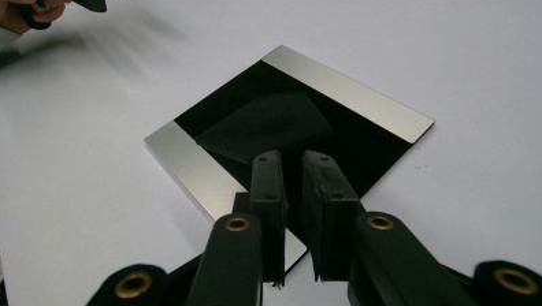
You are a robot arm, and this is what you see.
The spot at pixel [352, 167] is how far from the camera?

201 mm

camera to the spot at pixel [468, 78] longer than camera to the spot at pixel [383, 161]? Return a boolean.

true

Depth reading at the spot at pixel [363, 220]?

70 mm

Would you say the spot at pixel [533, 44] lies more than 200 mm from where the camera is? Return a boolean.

true

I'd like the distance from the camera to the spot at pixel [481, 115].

216 mm

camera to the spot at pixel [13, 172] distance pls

247 mm

